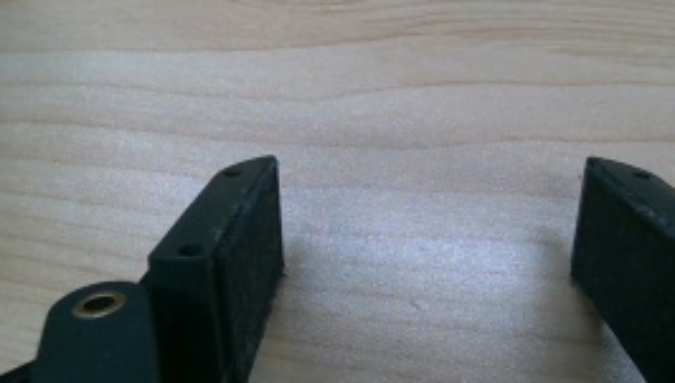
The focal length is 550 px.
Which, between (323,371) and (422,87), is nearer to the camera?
(323,371)

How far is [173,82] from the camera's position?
13.4cm

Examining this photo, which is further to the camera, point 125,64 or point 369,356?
point 125,64

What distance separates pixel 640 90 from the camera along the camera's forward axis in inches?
4.94

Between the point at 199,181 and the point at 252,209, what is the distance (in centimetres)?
4.4

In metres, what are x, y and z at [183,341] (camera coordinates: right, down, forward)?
(-0.018, 0.018, 0.069)

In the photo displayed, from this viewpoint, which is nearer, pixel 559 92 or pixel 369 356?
pixel 369 356

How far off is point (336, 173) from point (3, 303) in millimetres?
69

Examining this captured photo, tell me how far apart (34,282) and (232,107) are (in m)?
0.054

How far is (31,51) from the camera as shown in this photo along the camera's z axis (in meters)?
0.142

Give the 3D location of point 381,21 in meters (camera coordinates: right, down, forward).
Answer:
(0.011, -0.043, 0.139)

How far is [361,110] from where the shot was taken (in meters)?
0.127

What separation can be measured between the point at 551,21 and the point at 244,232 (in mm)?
103

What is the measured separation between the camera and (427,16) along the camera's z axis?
139 millimetres

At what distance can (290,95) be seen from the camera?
0.130 metres

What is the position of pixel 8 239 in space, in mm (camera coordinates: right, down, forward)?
(-66, 10, 118)

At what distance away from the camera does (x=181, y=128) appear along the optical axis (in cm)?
12.8

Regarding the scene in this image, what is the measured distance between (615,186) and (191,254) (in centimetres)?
6.2

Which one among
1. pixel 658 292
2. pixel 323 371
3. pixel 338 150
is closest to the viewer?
pixel 658 292

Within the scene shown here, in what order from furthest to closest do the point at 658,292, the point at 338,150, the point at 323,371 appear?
1. the point at 338,150
2. the point at 323,371
3. the point at 658,292

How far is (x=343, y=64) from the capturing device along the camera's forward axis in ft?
0.438

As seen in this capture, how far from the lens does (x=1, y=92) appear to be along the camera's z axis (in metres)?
0.137
